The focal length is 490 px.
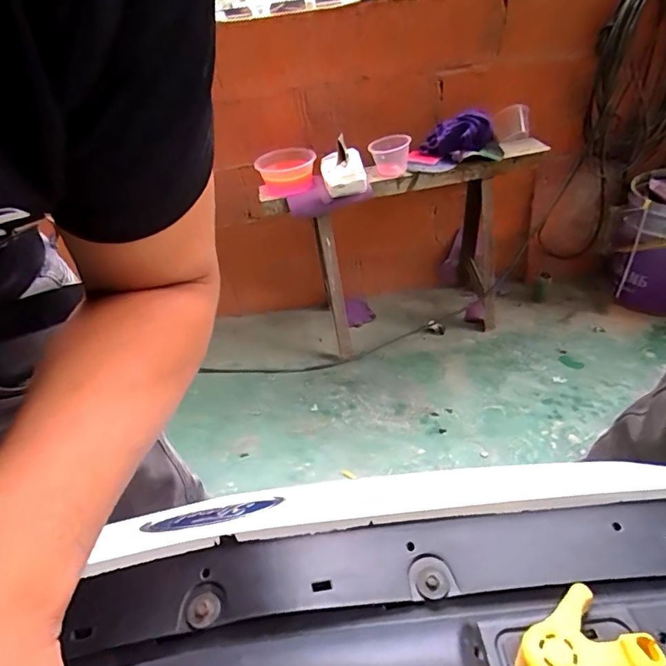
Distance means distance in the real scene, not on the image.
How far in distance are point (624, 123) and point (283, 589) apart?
1.609 m

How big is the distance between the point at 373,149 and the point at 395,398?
70.9cm

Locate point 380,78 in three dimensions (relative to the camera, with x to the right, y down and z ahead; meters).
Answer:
(0.130, -0.702, 1.353)

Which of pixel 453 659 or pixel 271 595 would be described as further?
pixel 271 595

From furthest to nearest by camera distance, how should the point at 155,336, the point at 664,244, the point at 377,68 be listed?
the point at 664,244 → the point at 377,68 → the point at 155,336

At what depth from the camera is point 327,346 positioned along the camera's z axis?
1650 millimetres

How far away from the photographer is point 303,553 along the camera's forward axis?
33.7 cm

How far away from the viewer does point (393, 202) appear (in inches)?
65.83

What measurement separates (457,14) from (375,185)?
505 mm

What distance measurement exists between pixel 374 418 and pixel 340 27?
106.4cm

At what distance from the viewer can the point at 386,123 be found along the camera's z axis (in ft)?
4.565

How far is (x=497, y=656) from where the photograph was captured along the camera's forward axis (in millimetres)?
281

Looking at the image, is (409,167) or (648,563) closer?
(648,563)

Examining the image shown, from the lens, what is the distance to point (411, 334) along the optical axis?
171.0cm

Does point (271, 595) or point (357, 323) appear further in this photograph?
point (357, 323)

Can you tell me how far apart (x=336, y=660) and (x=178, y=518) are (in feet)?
0.549

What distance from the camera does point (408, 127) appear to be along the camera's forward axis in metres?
1.427

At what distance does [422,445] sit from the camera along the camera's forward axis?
1317 mm

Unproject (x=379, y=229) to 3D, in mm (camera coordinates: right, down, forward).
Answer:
(164, -365, 1725)

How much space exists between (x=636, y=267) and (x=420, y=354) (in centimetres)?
74.3

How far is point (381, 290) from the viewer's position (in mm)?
1779

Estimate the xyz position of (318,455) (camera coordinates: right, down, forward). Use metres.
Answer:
(-0.040, 0.333, 1.336)

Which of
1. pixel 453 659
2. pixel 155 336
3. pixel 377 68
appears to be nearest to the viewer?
pixel 453 659
